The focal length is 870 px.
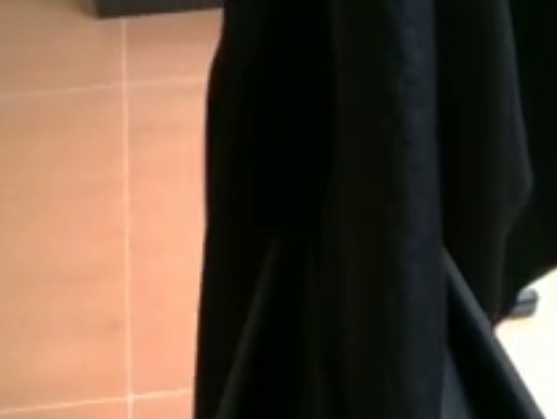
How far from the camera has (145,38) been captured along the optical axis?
6.875ft

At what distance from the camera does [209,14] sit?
7.083 ft

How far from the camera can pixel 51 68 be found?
6.576 feet

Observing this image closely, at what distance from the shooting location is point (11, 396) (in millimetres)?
1384

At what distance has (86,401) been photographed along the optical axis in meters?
1.384

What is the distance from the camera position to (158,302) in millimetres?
1529

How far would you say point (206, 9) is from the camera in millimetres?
2161

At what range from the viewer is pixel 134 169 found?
1775 mm

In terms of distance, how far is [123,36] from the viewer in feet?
6.893
